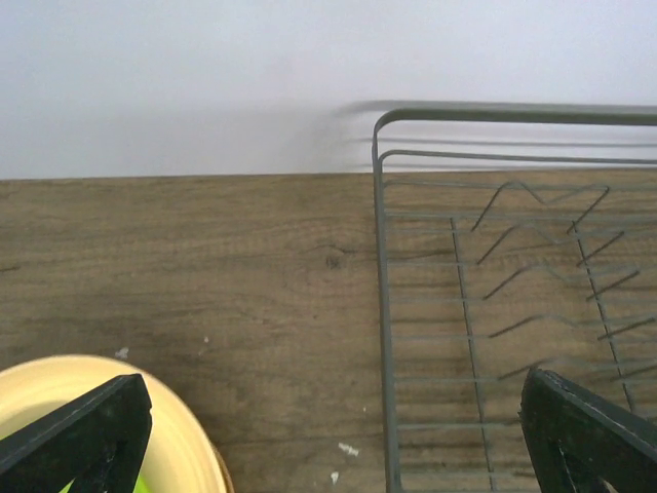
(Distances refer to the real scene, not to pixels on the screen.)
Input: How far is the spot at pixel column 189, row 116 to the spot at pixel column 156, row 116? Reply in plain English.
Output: Looks like 25 millimetres.
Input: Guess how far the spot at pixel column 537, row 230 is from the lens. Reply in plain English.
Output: Roughly 362 millimetres from the viewpoint.
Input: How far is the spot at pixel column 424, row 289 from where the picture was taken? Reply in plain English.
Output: It's about 334 millimetres away.
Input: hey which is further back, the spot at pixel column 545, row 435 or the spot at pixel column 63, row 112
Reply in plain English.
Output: The spot at pixel column 63, row 112 is more distant.
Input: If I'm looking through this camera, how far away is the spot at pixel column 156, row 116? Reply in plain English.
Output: Looks like 311 millimetres.
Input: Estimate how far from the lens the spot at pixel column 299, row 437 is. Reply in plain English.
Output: I'd estimate 283 millimetres.
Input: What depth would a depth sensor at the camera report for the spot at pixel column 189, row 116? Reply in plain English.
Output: Close to 312 millimetres.
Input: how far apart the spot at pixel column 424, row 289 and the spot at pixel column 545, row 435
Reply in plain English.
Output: Estimated: 252 millimetres.
